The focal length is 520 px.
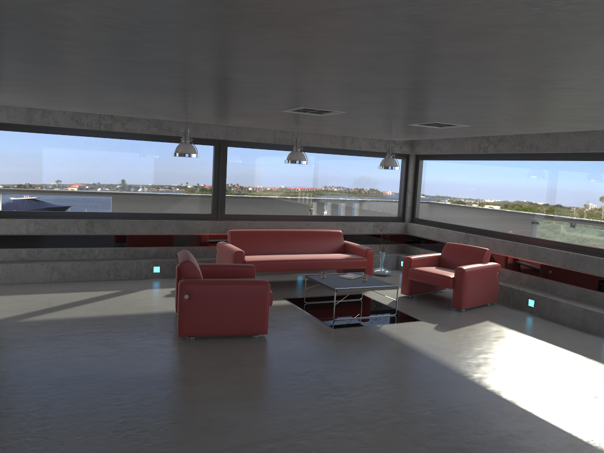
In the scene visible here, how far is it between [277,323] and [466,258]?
3.59 m

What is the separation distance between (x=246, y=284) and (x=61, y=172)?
453 cm

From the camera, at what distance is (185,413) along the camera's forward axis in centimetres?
415

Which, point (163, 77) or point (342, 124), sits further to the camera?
point (342, 124)

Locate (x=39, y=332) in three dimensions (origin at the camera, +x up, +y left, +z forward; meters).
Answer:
(-1.19, 2.95, 5.89)

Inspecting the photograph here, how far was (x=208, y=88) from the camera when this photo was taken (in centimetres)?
461

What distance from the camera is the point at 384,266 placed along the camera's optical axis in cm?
1100

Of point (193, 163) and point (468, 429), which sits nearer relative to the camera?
point (468, 429)

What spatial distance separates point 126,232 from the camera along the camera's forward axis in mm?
9028

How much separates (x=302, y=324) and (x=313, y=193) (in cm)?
432

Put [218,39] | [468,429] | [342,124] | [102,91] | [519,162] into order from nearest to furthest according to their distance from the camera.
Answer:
[218,39] → [468,429] → [102,91] → [342,124] → [519,162]

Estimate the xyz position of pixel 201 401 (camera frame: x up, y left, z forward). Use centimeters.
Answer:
(-146, 84, 437)

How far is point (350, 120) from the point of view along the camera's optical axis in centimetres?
665

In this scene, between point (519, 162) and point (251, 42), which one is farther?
point (519, 162)

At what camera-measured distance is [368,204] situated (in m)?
11.2

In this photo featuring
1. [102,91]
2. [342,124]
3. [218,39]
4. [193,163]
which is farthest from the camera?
[193,163]

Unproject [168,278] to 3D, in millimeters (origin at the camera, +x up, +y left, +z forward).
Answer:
(-894, 2315, 9064)

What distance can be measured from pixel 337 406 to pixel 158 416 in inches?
57.1

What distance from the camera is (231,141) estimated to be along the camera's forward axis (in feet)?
31.8

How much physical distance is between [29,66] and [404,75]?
2.84 m

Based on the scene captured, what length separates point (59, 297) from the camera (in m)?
7.41

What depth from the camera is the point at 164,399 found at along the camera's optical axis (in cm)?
437

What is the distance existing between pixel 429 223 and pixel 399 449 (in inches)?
301
